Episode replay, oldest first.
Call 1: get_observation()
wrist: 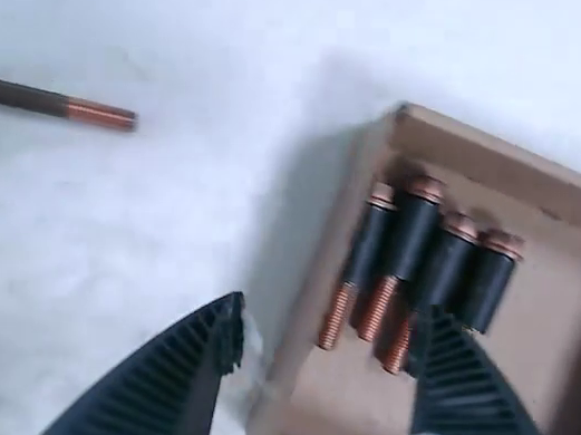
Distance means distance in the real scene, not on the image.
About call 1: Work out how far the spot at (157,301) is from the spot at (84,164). 6.5 cm
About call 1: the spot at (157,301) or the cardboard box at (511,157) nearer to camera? The cardboard box at (511,157)
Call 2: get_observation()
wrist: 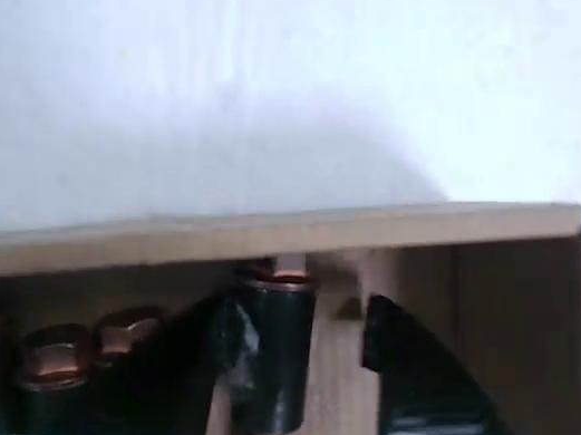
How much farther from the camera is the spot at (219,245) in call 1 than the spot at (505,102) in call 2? 7.9 cm
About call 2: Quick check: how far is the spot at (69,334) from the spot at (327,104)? 8.7 cm
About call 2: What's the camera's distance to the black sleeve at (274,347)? 11.9 cm
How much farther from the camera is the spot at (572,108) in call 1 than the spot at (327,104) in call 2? 9.2 cm
